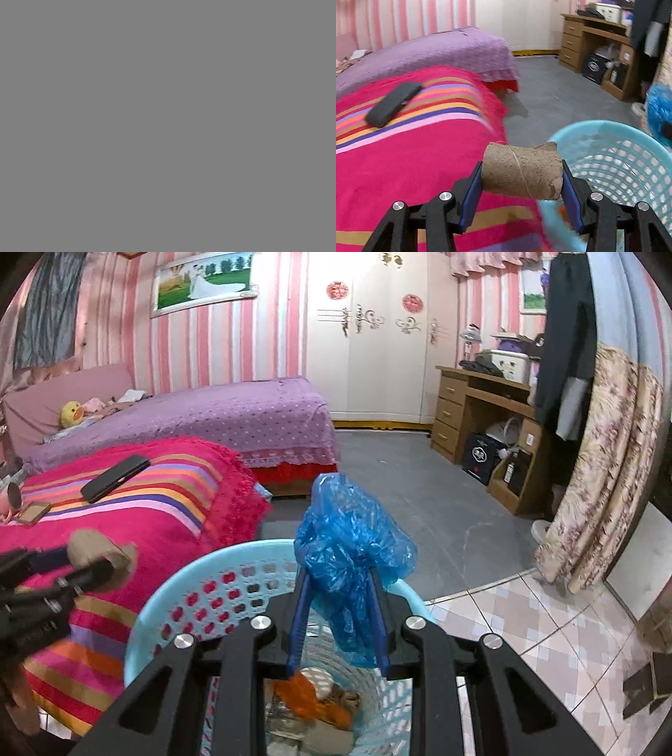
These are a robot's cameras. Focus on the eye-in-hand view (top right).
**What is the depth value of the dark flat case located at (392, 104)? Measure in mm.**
267 millimetres.

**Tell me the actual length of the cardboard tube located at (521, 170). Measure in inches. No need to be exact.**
2 inches.

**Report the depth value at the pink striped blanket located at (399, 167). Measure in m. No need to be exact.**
0.17 metres.

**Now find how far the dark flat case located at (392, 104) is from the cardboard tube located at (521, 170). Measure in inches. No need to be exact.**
12 inches.

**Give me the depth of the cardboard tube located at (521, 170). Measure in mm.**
103 millimetres.

